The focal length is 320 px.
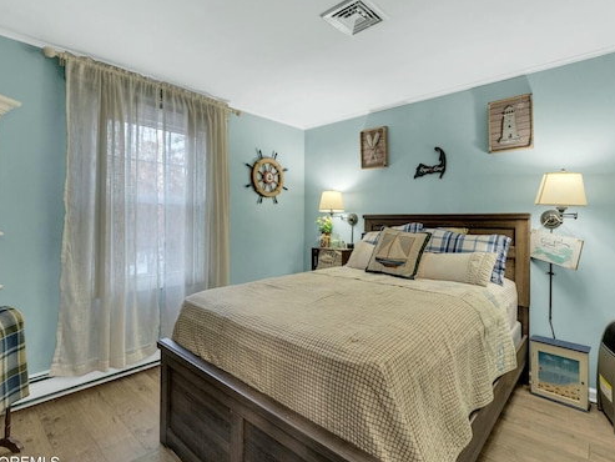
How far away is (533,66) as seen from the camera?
7.87ft

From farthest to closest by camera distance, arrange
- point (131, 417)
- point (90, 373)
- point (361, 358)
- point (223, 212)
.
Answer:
point (223, 212) > point (90, 373) > point (131, 417) > point (361, 358)

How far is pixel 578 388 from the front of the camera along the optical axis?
2075 millimetres

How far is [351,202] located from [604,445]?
2.86 meters

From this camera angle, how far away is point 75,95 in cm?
250

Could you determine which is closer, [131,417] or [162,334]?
[131,417]

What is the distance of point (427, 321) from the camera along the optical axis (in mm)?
1412

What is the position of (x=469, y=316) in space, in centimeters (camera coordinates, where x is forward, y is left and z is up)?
(161, -85, -44)

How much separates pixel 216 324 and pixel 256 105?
2.65 meters

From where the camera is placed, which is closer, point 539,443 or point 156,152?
point 539,443

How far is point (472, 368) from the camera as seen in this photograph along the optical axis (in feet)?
4.83

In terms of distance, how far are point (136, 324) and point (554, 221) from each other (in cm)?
346

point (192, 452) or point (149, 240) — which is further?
point (149, 240)

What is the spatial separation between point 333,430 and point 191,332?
3.33 feet

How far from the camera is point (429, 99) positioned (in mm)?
3067

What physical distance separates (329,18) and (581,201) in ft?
6.77

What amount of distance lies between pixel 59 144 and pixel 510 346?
11.2ft

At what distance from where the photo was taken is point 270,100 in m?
3.40

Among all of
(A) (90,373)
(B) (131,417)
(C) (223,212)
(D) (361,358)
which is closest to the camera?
(D) (361,358)

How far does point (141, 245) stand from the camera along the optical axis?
2.86m

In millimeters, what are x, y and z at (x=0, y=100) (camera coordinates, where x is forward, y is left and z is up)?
(2011, 1780, 769)

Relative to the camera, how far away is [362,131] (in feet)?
11.9

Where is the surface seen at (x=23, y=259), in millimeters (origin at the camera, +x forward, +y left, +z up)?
(2422, 1962, -188)
